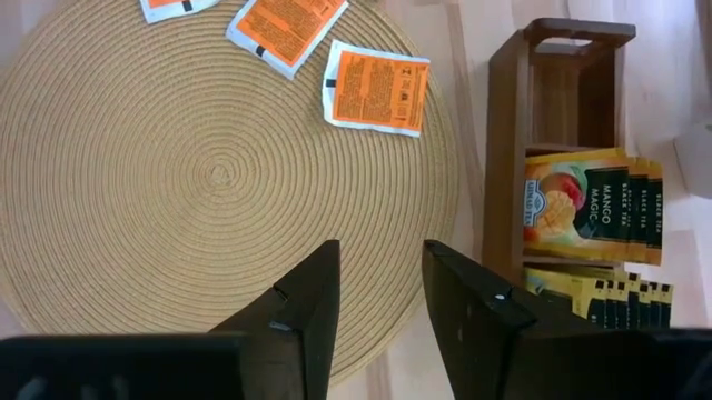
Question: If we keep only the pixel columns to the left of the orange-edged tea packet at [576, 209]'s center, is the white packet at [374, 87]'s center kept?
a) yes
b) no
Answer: a

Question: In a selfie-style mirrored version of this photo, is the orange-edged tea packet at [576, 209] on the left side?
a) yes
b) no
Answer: a

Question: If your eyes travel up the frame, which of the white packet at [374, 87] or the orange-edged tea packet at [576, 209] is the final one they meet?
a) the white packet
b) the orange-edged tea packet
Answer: a

